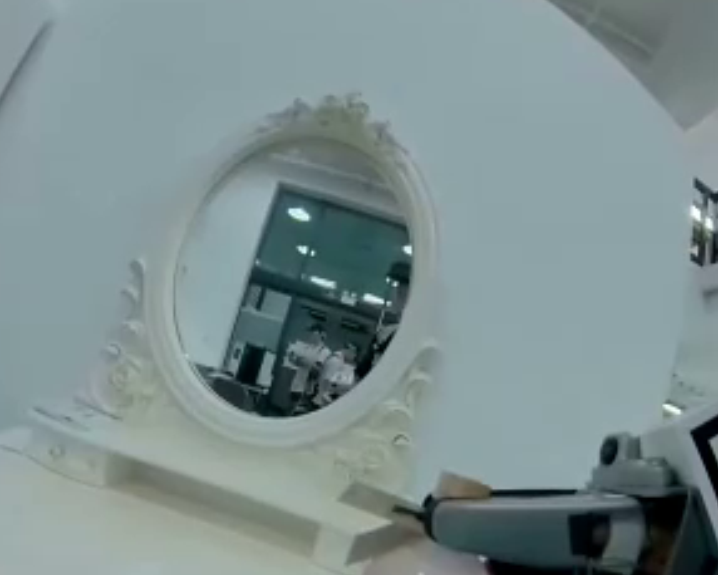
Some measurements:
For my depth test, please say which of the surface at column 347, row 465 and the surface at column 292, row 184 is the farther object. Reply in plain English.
In this photo, of the surface at column 347, row 465 and the surface at column 292, row 184, the more distant one is the surface at column 292, row 184.

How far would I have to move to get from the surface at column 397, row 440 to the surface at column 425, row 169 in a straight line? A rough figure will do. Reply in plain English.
The surface at column 425, row 169 lies at a distance from the surface at column 397, row 440 of about 0.53m.

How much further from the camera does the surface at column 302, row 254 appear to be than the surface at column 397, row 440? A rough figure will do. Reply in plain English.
The depth offset of the surface at column 302, row 254 relative to the surface at column 397, row 440 is 0.12m.

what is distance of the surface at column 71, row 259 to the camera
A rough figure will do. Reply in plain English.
The surface at column 71, row 259 sits 0.72m from the camera.

